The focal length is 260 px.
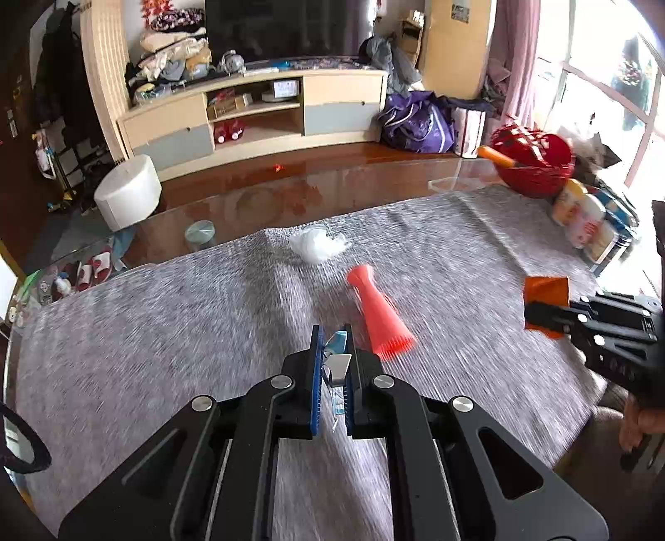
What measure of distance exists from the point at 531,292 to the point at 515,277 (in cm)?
16.6

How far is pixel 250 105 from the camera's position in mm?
1140

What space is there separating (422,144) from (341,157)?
1.636 ft

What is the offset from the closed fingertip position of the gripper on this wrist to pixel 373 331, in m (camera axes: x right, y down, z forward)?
(0.034, 0.020, 0.080)

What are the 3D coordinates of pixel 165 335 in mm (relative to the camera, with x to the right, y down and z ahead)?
(-173, 70, 216)

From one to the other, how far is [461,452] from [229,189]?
1.231 meters

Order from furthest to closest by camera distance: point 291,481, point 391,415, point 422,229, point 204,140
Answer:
1. point 204,140
2. point 422,229
3. point 291,481
4. point 391,415

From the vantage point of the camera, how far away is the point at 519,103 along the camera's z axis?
3.493 ft

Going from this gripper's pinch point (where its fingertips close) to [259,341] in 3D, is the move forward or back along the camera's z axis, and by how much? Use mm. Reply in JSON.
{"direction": "forward", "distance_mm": 91}

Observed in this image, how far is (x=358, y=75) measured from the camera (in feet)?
3.531

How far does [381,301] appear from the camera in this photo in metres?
0.227

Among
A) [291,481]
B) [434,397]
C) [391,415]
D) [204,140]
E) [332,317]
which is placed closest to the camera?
[391,415]

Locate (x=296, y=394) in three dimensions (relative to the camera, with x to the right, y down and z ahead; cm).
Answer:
(-1.2, 4.2, 7.7)

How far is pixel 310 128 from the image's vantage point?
1.254 metres

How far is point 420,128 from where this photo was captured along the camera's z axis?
1.258 m

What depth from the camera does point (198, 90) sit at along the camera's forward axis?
0.892m

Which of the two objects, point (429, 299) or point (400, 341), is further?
point (429, 299)

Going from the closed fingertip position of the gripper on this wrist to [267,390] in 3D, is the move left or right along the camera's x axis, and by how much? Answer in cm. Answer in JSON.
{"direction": "left", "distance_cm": 2.1}

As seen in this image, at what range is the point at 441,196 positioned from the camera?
37.7 centimetres

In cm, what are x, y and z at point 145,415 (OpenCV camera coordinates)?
(-17.4, 13.8, 16.0)

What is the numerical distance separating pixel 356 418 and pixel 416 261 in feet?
0.809

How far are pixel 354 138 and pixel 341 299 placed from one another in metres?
1.382

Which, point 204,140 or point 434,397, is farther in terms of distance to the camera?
point 204,140

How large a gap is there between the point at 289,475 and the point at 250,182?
1179 mm

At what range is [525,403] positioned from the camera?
174 millimetres

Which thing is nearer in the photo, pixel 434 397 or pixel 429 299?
pixel 434 397

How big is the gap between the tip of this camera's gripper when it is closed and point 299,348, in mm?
95
